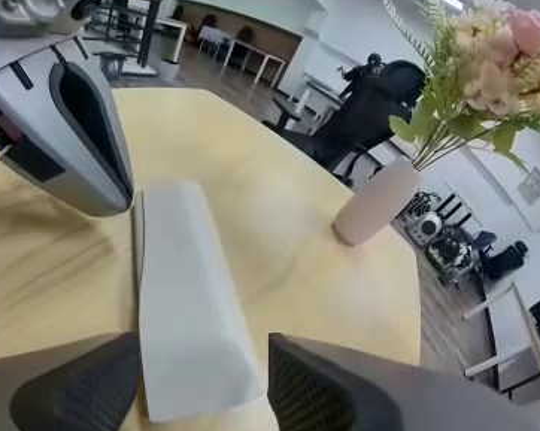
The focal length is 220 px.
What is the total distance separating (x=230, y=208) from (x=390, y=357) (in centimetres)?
23.2

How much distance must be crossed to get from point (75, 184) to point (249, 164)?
0.855ft

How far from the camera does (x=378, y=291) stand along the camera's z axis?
28.0 centimetres

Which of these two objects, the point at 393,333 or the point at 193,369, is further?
the point at 393,333

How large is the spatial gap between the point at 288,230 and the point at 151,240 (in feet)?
0.531

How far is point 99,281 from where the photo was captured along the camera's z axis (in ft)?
0.373

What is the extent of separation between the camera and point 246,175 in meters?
0.305

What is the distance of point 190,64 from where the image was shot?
145.56 inches

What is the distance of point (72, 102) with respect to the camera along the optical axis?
0.092 meters

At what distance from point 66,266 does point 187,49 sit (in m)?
6.464

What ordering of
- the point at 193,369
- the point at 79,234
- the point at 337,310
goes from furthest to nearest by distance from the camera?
1. the point at 337,310
2. the point at 79,234
3. the point at 193,369

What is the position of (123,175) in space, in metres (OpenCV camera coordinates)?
(-0.088, -0.026, 0.119)

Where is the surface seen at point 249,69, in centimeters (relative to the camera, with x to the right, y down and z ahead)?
(-31.5, -348.2, 497.2)

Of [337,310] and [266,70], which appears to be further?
[266,70]

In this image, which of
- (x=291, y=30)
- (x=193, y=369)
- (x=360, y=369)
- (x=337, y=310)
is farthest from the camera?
(x=291, y=30)

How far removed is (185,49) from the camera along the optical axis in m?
4.638

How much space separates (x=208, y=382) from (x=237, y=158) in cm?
28.7

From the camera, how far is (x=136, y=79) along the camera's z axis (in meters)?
2.229

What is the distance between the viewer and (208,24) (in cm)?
467.9

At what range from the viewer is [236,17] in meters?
4.445

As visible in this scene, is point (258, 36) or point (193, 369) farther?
point (258, 36)

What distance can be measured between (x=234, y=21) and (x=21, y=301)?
6452mm

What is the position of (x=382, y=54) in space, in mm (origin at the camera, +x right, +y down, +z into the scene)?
(2301, -3002, 3873)
